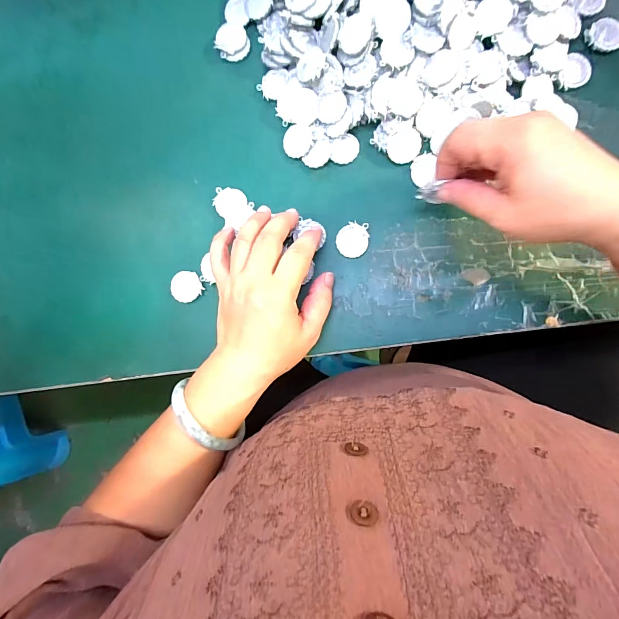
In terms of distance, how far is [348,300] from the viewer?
1.000 ft

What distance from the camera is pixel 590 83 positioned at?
294 millimetres

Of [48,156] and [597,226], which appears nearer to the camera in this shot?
[597,226]

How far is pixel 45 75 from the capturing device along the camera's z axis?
36.5 centimetres

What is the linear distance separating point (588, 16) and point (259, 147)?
291mm

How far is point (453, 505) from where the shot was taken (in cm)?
17.1

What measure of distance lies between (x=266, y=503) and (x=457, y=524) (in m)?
0.091

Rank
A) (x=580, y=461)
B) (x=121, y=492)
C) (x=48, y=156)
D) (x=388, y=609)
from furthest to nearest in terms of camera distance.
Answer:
1. (x=48, y=156)
2. (x=121, y=492)
3. (x=580, y=461)
4. (x=388, y=609)

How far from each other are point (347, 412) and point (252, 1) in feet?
1.208

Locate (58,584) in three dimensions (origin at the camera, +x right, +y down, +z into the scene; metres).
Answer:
(-0.159, 0.175, 0.228)

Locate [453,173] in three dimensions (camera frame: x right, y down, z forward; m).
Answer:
(0.103, -0.097, 0.256)

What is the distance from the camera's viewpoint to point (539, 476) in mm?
169

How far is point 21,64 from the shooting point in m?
0.370

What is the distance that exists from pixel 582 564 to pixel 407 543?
6.6cm

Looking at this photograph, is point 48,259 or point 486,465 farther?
point 48,259

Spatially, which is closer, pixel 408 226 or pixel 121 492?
pixel 121 492

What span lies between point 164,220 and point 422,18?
273mm

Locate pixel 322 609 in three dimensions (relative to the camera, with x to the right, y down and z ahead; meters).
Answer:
(0.005, 0.112, 0.134)

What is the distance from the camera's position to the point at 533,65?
0.288m

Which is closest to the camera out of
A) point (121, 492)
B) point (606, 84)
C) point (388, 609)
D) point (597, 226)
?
point (388, 609)

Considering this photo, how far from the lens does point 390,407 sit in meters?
0.236

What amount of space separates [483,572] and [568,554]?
34 mm

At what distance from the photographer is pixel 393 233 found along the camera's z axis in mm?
305
